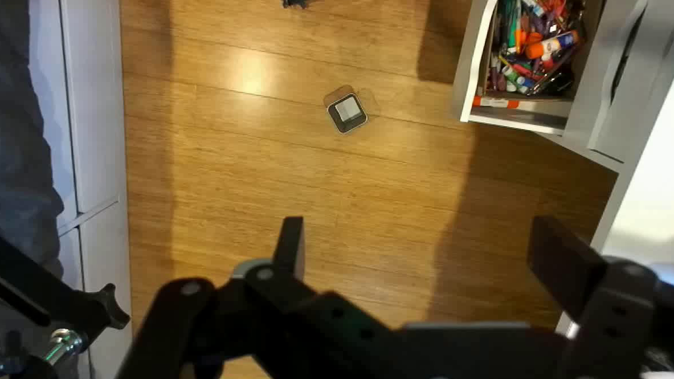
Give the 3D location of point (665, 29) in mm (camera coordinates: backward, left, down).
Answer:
(-626, -491, -239)

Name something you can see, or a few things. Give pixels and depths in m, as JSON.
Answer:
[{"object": "floor", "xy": [380, 209], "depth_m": 1.444}]

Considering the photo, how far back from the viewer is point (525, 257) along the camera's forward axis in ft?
4.819

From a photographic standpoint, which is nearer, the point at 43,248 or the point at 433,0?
the point at 43,248

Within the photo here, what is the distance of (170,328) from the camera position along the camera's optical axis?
9.5 centimetres

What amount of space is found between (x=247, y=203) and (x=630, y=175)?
112.5 cm

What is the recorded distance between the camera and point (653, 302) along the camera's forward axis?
0.100 m

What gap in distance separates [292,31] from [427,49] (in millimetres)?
411

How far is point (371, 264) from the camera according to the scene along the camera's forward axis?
1.515 m

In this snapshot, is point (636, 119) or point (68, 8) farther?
point (68, 8)

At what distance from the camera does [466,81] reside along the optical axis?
2.842 ft

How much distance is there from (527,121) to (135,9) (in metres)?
1.157

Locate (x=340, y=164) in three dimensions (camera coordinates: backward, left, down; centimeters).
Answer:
(-139.8, -1.3, -8.4)

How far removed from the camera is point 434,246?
1.477 metres

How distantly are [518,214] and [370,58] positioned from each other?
72.0 cm

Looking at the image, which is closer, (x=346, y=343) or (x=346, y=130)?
(x=346, y=343)

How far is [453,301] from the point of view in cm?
154.5

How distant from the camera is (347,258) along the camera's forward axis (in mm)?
1512
